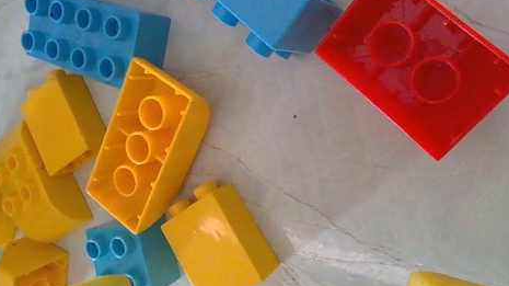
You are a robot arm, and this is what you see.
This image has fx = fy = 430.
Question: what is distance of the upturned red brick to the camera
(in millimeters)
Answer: Around 119 millimetres

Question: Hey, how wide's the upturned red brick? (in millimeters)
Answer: Around 31 millimetres

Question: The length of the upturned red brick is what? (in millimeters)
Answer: Around 47 millimetres

